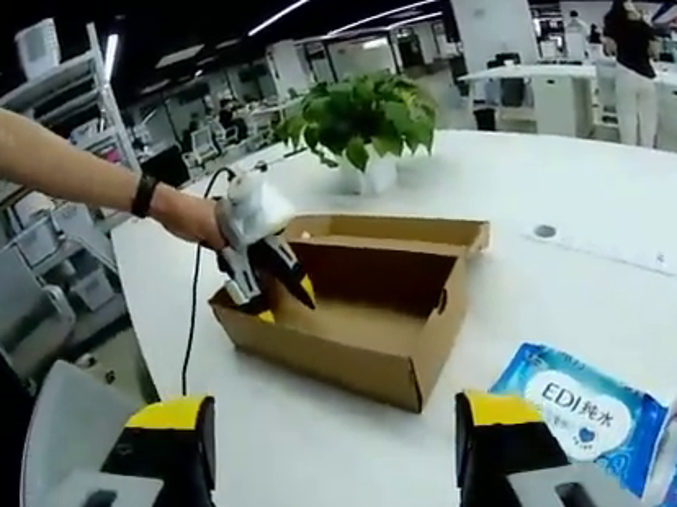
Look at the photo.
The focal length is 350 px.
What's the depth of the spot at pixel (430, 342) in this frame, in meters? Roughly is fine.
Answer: Approx. 0.31 meters
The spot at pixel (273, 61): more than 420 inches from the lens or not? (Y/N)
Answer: N
